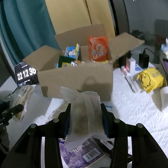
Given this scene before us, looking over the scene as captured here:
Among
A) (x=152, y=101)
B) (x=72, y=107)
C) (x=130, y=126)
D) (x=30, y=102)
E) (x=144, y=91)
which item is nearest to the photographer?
(x=130, y=126)

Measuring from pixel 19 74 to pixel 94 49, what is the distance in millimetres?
530

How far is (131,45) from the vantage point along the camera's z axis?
0.179 meters

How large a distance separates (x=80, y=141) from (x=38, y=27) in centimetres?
53.7

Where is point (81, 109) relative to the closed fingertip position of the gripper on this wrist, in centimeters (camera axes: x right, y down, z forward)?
(-0.9, -0.5, -3.2)

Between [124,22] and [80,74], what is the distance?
35.3 centimetres

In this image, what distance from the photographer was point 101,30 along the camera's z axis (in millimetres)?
311

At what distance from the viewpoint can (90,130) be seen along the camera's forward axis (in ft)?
0.258

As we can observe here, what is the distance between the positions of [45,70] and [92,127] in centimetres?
24.2

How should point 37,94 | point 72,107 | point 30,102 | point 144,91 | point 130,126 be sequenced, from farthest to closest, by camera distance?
point 37,94
point 30,102
point 144,91
point 72,107
point 130,126

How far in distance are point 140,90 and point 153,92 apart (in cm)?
6.5

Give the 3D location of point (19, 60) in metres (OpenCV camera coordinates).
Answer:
(-0.533, -0.198, 0.480)

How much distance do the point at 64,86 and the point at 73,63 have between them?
0.101m

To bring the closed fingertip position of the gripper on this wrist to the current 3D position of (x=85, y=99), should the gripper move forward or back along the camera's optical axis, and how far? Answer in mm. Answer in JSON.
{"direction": "back", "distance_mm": 22}

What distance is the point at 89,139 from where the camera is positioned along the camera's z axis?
6.64 inches

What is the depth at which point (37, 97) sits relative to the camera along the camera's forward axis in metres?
0.357

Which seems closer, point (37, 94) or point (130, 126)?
point (130, 126)

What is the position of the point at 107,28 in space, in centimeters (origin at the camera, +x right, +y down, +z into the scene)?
(11.0, -26.0, 29.5)

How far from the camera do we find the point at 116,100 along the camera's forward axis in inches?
9.75

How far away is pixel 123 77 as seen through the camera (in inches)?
12.80

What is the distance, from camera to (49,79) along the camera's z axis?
25.7 cm

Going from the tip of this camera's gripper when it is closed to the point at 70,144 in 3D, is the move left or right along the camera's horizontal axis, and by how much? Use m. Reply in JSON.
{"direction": "left", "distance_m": 0.022}

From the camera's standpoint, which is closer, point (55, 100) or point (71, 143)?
point (71, 143)

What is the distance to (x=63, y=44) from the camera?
0.400m

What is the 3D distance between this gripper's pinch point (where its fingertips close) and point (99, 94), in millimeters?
112

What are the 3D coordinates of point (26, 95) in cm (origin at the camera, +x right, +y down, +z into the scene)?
(-15.3, 3.0, 17.1)

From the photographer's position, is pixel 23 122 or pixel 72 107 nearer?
pixel 72 107
